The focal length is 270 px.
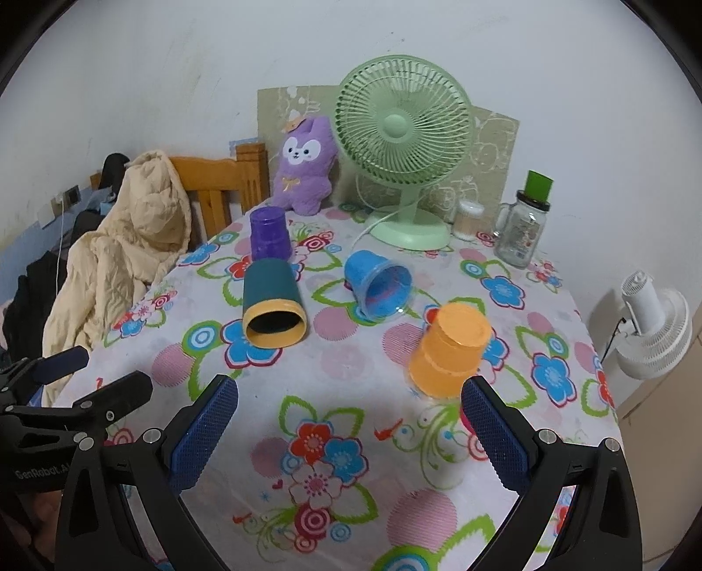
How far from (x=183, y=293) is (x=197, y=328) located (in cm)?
8.4

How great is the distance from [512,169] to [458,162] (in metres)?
0.247

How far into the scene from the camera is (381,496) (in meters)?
0.173

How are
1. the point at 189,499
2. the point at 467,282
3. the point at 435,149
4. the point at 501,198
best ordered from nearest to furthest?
the point at 189,499
the point at 435,149
the point at 467,282
the point at 501,198

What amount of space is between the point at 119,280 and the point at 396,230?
0.557m

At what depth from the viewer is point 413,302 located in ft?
1.169

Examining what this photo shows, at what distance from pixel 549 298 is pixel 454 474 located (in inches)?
14.52

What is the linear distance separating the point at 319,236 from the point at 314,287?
152 millimetres

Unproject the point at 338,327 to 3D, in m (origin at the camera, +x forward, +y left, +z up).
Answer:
(0.314, 0.012, -0.031)

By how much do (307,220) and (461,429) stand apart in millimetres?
469

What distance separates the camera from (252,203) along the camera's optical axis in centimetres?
63.0

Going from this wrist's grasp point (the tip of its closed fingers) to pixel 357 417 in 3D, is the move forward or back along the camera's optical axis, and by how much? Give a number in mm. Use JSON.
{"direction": "forward", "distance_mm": 101}

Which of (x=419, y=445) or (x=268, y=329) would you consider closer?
(x=419, y=445)

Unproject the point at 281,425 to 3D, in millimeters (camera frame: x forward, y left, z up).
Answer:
(218, 60, -111)

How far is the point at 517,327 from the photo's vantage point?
32.7 cm

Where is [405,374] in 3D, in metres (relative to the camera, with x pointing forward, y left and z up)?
(0.270, -0.059, -0.076)

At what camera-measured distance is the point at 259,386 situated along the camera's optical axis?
246 mm

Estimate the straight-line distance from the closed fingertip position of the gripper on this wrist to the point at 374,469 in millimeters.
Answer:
122

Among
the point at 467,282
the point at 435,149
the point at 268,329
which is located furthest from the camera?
the point at 467,282

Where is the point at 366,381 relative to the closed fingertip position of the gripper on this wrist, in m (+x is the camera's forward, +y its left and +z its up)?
(0.131, -0.017, -0.044)

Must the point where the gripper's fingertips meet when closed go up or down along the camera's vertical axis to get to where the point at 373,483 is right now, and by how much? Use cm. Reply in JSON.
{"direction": "down", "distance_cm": 11.1}

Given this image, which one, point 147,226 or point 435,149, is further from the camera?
point 147,226

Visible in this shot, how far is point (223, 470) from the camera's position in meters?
0.178

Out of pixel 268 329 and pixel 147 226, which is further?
pixel 147 226

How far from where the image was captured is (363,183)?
58.7 centimetres

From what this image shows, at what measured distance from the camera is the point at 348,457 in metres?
0.200

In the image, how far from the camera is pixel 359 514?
0.529 feet
